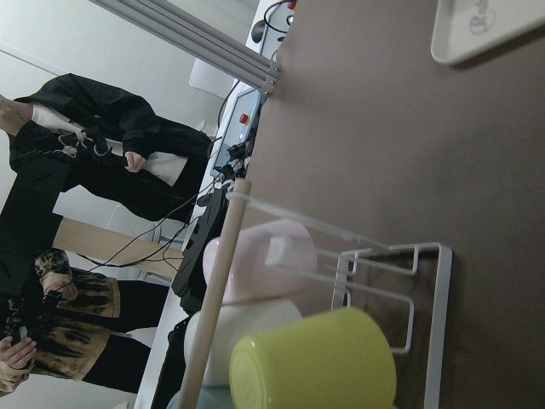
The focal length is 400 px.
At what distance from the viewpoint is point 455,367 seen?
0.954 feet

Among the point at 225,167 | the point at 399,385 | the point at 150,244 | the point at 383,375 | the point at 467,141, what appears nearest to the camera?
the point at 383,375

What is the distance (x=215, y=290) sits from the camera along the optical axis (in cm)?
28.3

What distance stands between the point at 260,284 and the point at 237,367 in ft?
0.310

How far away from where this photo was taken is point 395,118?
0.447 meters

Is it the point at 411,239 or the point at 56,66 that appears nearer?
the point at 411,239

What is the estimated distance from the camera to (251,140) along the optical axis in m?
1.045

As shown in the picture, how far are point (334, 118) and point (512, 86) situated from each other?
10.39 inches

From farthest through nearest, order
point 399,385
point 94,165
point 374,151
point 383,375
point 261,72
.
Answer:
1. point 94,165
2. point 261,72
3. point 374,151
4. point 399,385
5. point 383,375

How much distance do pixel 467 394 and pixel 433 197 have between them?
0.539 ft

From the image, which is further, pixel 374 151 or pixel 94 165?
pixel 94 165

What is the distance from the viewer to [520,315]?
0.263 metres

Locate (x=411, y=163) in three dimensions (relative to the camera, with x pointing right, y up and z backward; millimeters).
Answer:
(140, 44, -401)

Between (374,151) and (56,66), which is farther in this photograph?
(56,66)

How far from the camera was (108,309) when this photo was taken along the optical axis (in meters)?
1.756

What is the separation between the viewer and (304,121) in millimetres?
644

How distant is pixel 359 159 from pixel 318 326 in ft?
0.905

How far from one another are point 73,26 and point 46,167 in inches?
70.56

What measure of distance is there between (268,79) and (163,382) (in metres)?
0.612

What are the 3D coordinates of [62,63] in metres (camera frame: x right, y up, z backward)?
(-1.312, 0.895, -2.463)

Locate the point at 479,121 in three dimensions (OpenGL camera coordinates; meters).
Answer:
(0.180, 0.075, -0.345)

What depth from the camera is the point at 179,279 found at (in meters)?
0.846

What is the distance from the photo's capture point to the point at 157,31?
2.341ft
